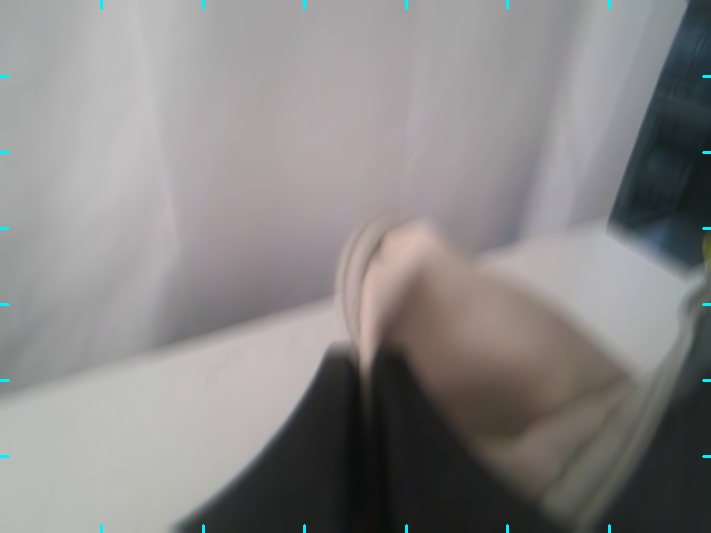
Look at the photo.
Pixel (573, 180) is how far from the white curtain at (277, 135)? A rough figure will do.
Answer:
42 cm
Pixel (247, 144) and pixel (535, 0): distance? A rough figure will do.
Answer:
33 cm
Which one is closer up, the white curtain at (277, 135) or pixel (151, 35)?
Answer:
Pixel (151, 35)
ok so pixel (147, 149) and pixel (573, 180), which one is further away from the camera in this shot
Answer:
Pixel (573, 180)
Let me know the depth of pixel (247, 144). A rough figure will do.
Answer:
51 cm
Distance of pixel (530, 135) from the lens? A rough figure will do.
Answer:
69 cm
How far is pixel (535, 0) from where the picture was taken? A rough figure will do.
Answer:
58 cm
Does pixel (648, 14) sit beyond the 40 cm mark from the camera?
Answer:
Yep
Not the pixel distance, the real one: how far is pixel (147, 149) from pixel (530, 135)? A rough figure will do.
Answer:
44 cm
